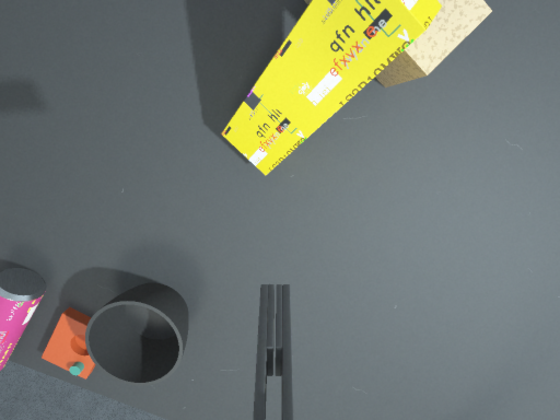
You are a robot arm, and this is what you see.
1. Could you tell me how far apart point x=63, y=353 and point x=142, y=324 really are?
about 10.5 cm
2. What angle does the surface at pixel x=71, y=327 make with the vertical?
about 90°
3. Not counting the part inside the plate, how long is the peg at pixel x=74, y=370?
about 0.9 cm
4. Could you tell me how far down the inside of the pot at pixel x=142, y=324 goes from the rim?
about 6.1 cm
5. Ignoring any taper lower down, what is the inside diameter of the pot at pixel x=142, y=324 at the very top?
about 9.7 cm
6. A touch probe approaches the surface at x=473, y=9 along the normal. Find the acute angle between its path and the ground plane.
about 90°
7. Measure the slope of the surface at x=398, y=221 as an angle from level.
about 0°
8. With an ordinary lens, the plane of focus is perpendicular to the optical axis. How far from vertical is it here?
about 75°
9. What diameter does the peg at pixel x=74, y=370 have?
about 1.4 cm
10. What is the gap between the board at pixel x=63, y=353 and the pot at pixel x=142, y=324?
about 1.5 cm
